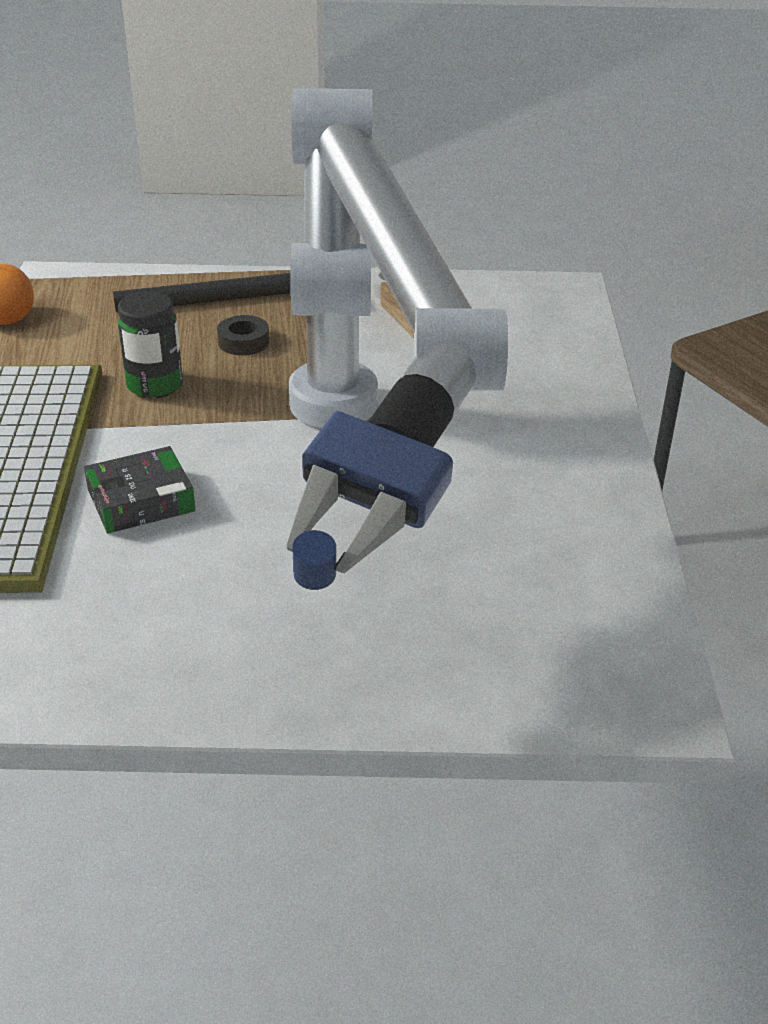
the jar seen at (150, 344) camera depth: 4 ft
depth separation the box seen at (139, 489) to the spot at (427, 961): 2 ft
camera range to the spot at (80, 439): 4 ft
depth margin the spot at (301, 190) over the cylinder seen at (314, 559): 10 ft
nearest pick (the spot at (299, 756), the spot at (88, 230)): the spot at (299, 756)
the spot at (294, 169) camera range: 12 ft
